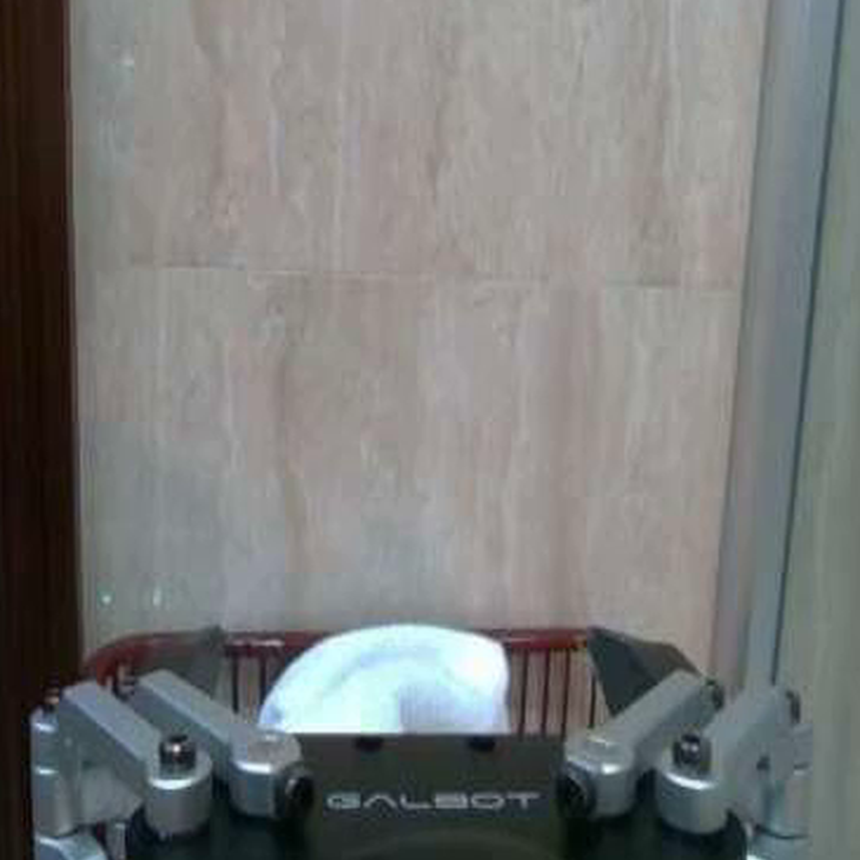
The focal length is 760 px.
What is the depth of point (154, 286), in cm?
51.6
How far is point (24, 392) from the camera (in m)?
0.493
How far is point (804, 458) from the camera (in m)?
0.567
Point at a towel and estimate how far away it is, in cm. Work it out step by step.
Pixel: (404, 677)
Endpoints: (279, 679), (507, 679)
Span in pixels = 507 − 279 = 228 px
Real span ≈ 15.9 cm
Distance = focal length × real span ÷ span in pixels = 760 × 15.9 ÷ 228 = 53.0 cm
